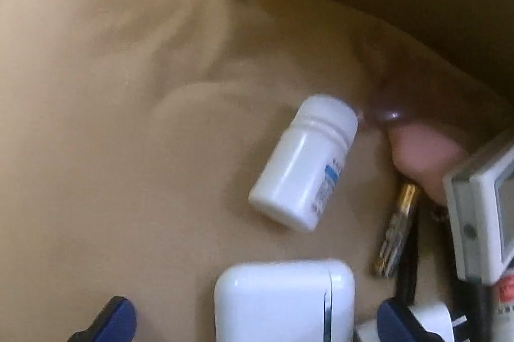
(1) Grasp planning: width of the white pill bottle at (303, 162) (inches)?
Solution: Around 1.0 inches across.
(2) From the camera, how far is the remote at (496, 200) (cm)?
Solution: 8.9 centimeters or so.
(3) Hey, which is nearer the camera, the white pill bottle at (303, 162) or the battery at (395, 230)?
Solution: The white pill bottle, I think.
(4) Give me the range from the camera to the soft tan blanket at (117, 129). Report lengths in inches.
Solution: About 4.7 inches.
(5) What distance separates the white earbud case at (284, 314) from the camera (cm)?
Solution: The white earbud case at (284, 314) sits about 10.8 centimeters away.
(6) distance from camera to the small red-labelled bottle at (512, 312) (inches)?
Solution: Its depth is about 4.6 inches.
